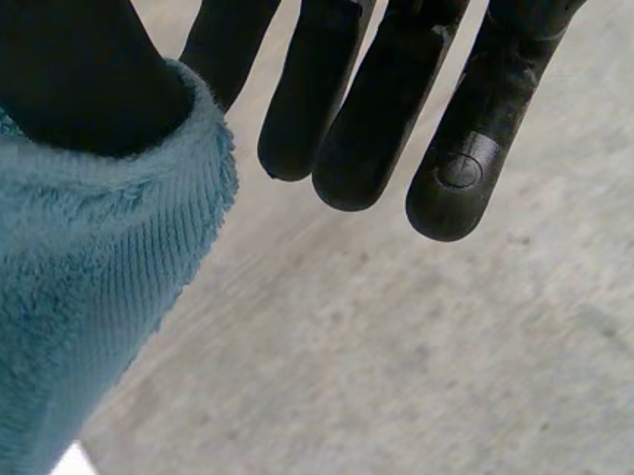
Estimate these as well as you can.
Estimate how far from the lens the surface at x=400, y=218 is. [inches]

28 in or so.

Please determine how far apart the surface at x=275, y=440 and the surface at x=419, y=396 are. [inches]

They're about 7 in apart.

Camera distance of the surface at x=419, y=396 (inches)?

About 26 in.

